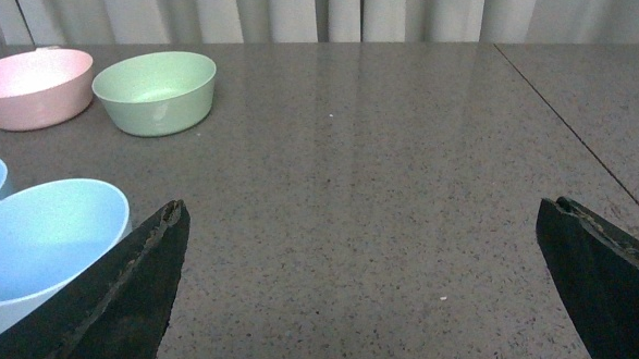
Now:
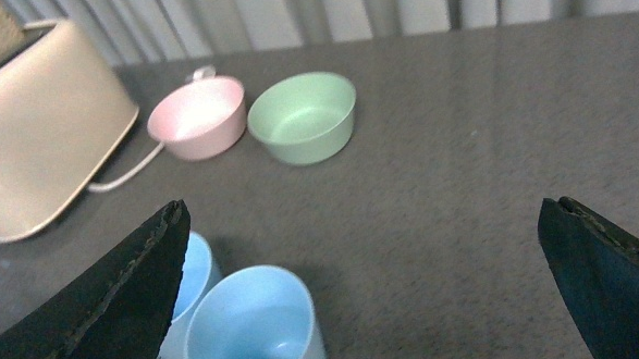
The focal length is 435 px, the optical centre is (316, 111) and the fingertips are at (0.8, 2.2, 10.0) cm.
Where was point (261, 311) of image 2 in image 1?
[66, 248]
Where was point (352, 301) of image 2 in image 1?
[185, 254]
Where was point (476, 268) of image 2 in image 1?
[321, 221]
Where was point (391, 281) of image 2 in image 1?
[232, 235]
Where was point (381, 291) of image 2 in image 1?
[220, 244]
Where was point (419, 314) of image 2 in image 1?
[259, 264]
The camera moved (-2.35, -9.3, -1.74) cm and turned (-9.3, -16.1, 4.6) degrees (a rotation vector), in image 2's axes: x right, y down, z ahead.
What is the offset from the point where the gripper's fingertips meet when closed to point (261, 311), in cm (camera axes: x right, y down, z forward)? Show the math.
Match in image 1: (66, 248)
Lens distortion: small
With the camera's turn undone = (66, 248) rotated by (9.3, 16.1, -4.6) degrees = (222, 176)
Parallax in y = 176 − 311 = -135 px
Pixels from centre = 176 − 111 = 65 px
Depth = (focal length × move down − pixels from centre × move ahead) ÷ parallax = (435 × (-9.3) − 65 × (-1.74)) ÷ (-135) = (-4045.5 − (-113.1)) ÷ (-135) = -3932.4 ÷ (-135) = 29.1 cm
Right of the camera = (x − centre x) × depth ÷ focal length = (261 − 316) × 29.1 ÷ 435 = -3.7 cm
Down from the camera = (y − centre y) × depth ÷ focal length = (311 − 111) × 29.1 ÷ 435 = 13.4 cm
From the fingertips = (right, down, depth) − fingertips = (-3.7, 13.4, 29.1) − (0.8, 2.2, 10.0) = (-4.5, 11.2, 19.1) cm
Is that point where the fingertips would close? no
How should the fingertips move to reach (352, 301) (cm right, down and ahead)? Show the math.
Match in image 1: (185, 254)
Lens distortion: small
With the camera's turn undone = (185, 254) rotated by (9.3, 16.1, -4.6) degrees = (322, 179)
Parallax in y = 179 − 301 = -122 px
Pixels from centre = 179 − 111 = 68 px
Depth = (focal length × move down − pixels from centre × move ahead) ÷ parallax = (435 × (-9.3) − 68 × (-1.74)) ÷ (-122) = (-4045.5 − (-118.32)) ÷ (-122) = -3927.18 ÷ (-122) = 32.2 cm
Right of the camera = (x − centre x) × depth ÷ focal length = (352 − 316) × 32.2 ÷ 435 = 2.7 cm
Down from the camera = (y − centre y) × depth ÷ focal length = (301 − 111) × 32.2 ÷ 435 = 14.1 cm
From the fingertips = (right, down, depth) − fingertips = (2.7, 14.1, 32.2) − (0.8, 2.2, 10.0) = (1.9, 11.9, 22.2) cm
Is that point where the fingertips would close? no
